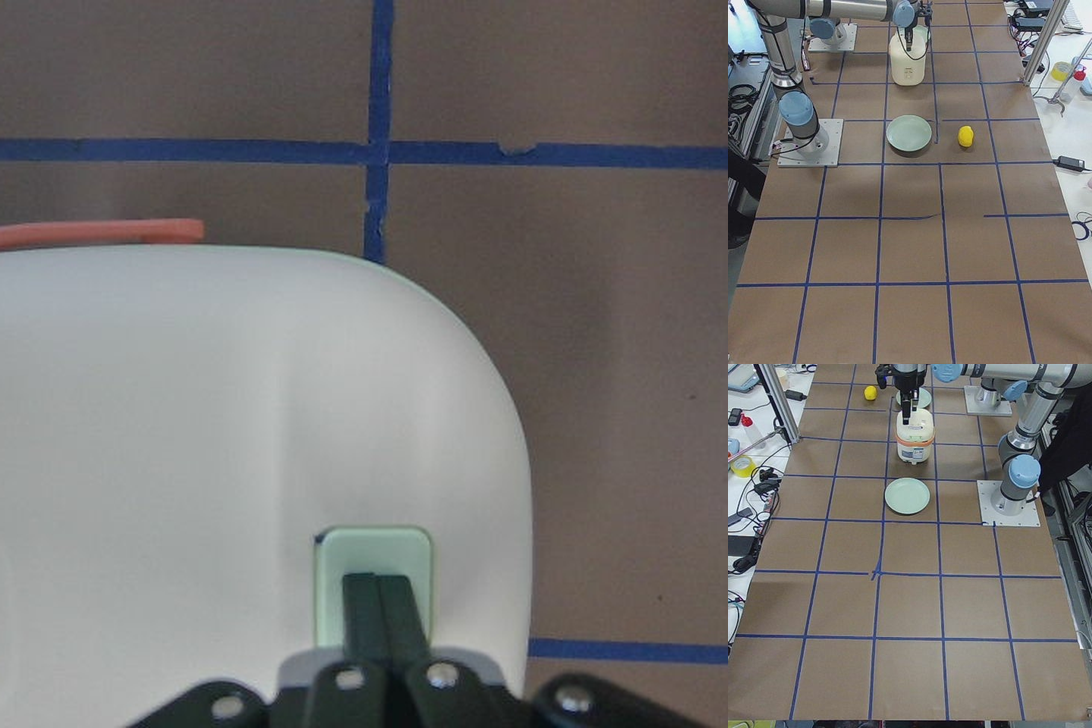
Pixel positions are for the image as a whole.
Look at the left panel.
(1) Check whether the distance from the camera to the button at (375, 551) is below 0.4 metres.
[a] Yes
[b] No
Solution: a
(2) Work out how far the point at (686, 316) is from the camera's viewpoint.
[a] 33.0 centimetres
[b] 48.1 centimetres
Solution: a
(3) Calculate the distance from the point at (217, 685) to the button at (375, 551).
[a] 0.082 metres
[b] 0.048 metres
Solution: b
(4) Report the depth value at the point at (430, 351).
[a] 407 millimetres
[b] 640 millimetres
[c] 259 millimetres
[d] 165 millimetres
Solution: d
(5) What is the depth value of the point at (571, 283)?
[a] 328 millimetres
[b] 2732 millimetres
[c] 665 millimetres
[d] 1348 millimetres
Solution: a
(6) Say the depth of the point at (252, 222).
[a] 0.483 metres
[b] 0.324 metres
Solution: b
